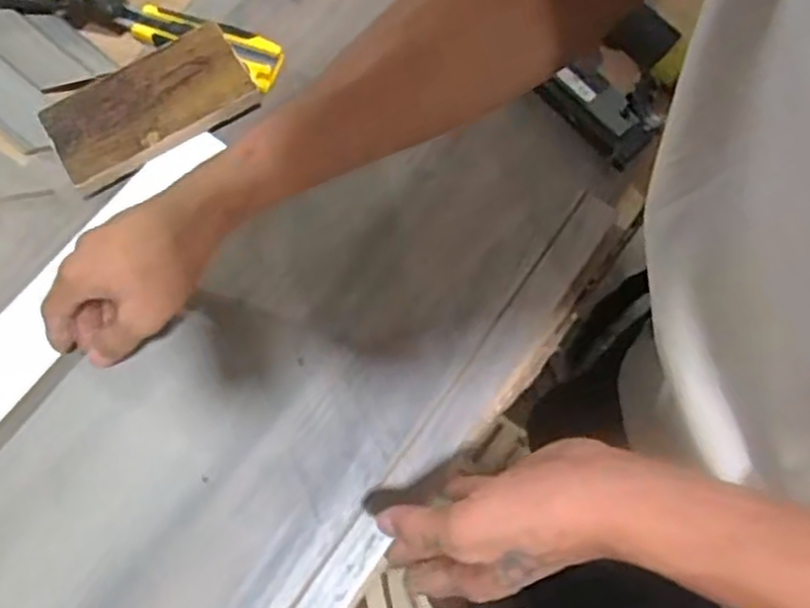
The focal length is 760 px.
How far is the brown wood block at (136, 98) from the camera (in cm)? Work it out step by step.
Edge pixels: (58, 157), (240, 61)
Physical size ≈ 15.6 cm
Size in the image = sqrt((240 - 58)^2 + (157 - 61)^2) = 206 px
Depth = focal length * physical size / size in the image = 760 * 15.6 / 206 = 57.6 cm
